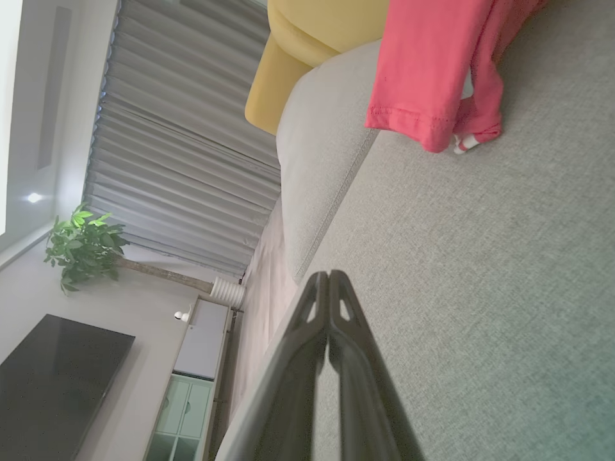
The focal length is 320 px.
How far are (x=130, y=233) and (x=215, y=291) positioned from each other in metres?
1.45

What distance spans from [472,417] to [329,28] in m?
1.23

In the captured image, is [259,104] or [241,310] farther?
[241,310]

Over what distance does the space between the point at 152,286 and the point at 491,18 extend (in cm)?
389.1

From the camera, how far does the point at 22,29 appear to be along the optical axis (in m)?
2.51

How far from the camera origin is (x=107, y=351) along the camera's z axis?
2552 millimetres

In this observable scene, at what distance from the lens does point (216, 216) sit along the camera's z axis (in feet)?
13.09

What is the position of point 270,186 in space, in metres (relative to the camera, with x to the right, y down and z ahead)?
(-0.435, -0.525, 3.851)

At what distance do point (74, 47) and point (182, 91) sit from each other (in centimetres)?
102.5

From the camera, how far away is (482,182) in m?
0.18

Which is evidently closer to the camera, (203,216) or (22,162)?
(22,162)

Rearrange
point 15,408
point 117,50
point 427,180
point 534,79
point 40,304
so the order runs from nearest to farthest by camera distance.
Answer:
1. point 534,79
2. point 427,180
3. point 15,408
4. point 40,304
5. point 117,50

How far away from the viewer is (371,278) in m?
0.25

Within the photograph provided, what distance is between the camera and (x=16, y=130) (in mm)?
2836

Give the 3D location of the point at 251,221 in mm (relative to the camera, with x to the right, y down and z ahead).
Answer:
(-700, -103, 4038)

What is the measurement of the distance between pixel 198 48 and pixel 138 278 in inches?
97.02

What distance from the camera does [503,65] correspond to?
0.664ft

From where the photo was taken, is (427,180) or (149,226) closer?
(427,180)

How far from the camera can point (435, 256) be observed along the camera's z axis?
193 mm

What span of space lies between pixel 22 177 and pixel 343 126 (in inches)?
147.80

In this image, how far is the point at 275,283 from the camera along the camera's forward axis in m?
2.37

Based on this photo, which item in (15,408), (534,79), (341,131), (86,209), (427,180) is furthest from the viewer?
(86,209)

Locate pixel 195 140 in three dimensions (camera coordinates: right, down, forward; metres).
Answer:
(-1.225, -0.978, 3.606)
